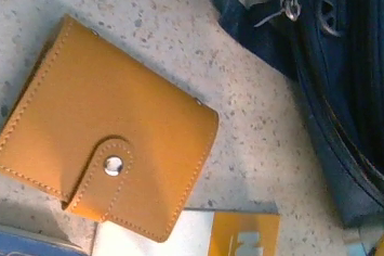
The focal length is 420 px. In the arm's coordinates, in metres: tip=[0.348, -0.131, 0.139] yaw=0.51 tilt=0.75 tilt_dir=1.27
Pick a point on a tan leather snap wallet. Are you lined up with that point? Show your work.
Tan leather snap wallet: pixel (103, 127)
Where the gripper would land if lowered vertically: (26, 180)
Offset right in the image: about 0.035 m
Offset up in the image: about 0.023 m
Image right, in the arm's axes = (cos(yaw), sin(yaw)) = (cos(0.51), sin(0.51)) = (0.873, 0.488)
Image up, in the arm's axes = (-sin(yaw), cos(yaw)) = (-0.488, 0.873)
Move = offset right * image right + offset up * image up = 0.035 * (0.873, 0.488) + 0.023 * (-0.488, 0.873) = (0.019, 0.037) m
Goal = tip + move = (0.348, -0.131) + (0.019, 0.037) = (0.367, -0.094) m
Distance to move = sqrt(0.019^2 + 0.037^2) = 0.042 m
Lined up (within 0.02 m)? 0.042 >= 0.02, so no
